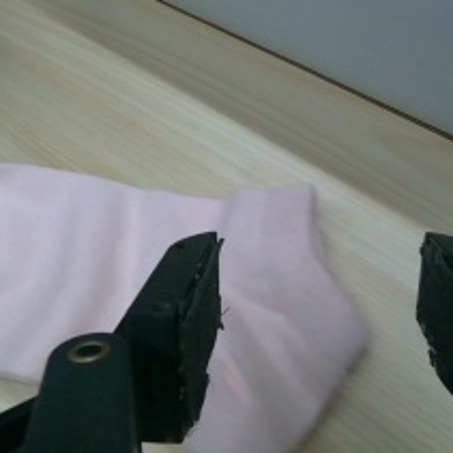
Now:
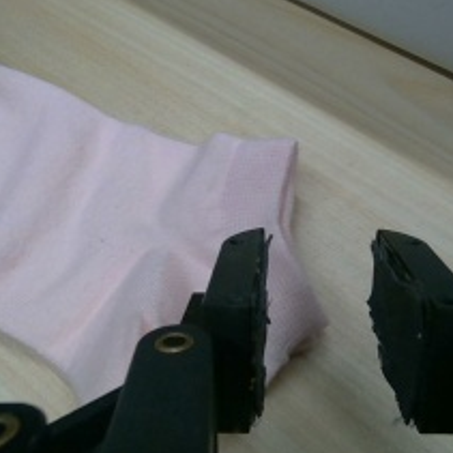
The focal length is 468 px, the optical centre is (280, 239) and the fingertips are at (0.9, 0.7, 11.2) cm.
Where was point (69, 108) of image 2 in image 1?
[92, 185]
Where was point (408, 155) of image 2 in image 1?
[400, 211]
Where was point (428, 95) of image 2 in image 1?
[416, 150]
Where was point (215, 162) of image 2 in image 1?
[244, 212]
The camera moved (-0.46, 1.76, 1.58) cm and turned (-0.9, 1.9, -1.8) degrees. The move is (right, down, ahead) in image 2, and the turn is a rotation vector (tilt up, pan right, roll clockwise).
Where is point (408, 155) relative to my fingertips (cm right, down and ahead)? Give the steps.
In image 1: (400, 211)
Lens distortion: small
Corrected for the turn = (400, 211) rotated by (0.9, -1.9, 1.8) degrees = (385, 207)
Parallax in y = 207 − 155 = 52 px
Pixels from centre = 207 − 239 = -32 px
Depth = (focal length × move down − pixels from centre × move ahead) / parallax = (468 × 1.76 − (-32) × 1.58) / 52 = (823.68 − (-50.56)) / 52 = 874.24 / 52 = 16.8 cm
Right of the camera = (x − centre x) × depth / focal length = (408 − 280) × 16.8 / 468 = 4.6 cm
Down from the camera = (y − centre y) × depth / focal length = (155 − 239) × 16.8 / 468 = -3.0 cm
From the fingertips = (right, down, depth) − fingertips = (4.6, -3.0, 16.8) − (0.9, 0.7, 11.2) = (3.7, -3.7, 5.6) cm
If I closed now, would that point be between the fingertips? no
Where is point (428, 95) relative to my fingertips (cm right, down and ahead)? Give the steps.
In image 1: (416, 150)
Lens distortion: small
Corrected for the turn = (416, 150) rotated by (0.9, -1.9, 1.8) degrees = (403, 147)
Parallax in y = 147 − 95 = 52 px
Pixels from centre = 147 − 239 = -92 px
Depth = (focal length × move down − pixels from centre × move ahead) / parallax = (468 × 1.76 − (-92) × 1.58) / 52 = (823.68 − (-145.36)) / 52 = 969.04 / 52 = 18.6 cm
Right of the camera = (x − centre x) × depth / focal length = (428 − 280) × 18.6 / 468 = 5.9 cm
Down from the camera = (y − centre y) × depth / focal length = (95 − 239) × 18.6 / 468 = -5.7 cm
From the fingertips = (right, down, depth) − fingertips = (5.9, -5.7, 18.6) − (0.9, 0.7, 11.2) = (5.0, -6.4, 7.4) cm
If I closed now, would that point be between the fingertips? no
